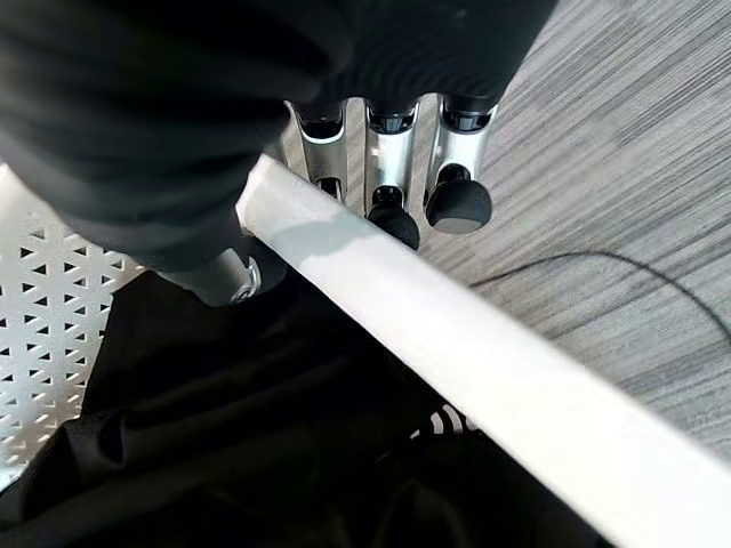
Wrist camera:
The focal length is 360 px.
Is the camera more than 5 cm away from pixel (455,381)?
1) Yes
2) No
1
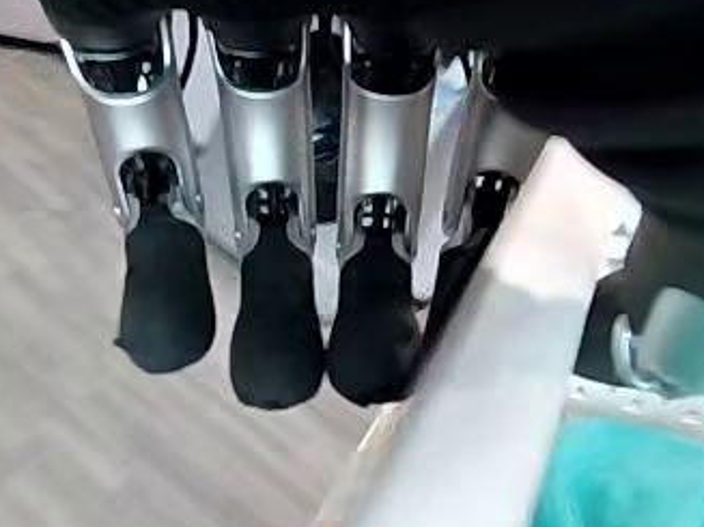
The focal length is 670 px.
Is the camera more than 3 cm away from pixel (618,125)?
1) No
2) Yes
2
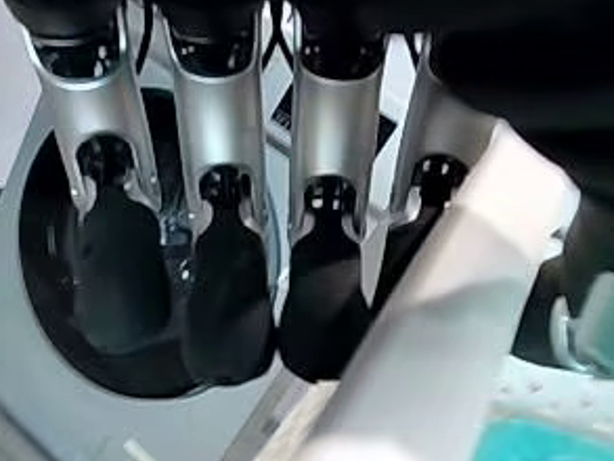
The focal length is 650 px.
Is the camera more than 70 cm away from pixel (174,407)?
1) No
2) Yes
2
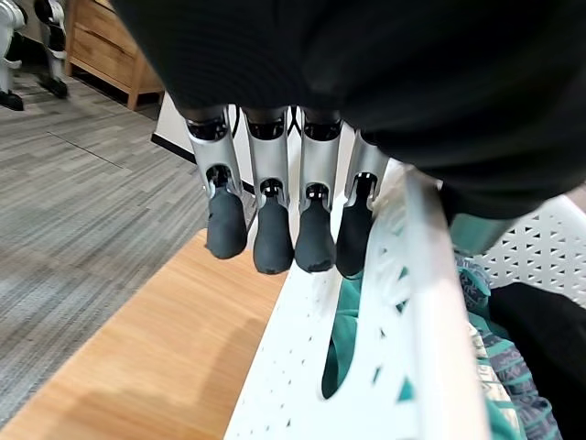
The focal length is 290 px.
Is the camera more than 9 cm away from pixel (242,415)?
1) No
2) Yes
2
